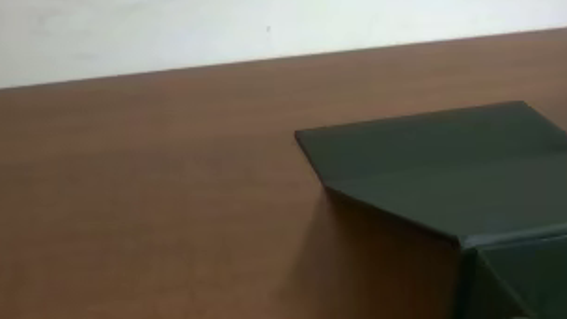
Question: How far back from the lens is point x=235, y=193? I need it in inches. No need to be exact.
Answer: 17 inches.

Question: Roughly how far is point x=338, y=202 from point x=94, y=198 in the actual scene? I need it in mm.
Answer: About 171 millimetres.

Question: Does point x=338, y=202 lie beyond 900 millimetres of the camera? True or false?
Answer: False.

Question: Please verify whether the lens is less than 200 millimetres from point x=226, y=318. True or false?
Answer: False.

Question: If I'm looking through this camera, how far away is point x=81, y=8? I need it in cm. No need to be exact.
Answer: Roughly 56 centimetres.

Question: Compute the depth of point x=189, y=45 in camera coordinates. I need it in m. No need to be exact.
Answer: The depth is 0.60 metres.

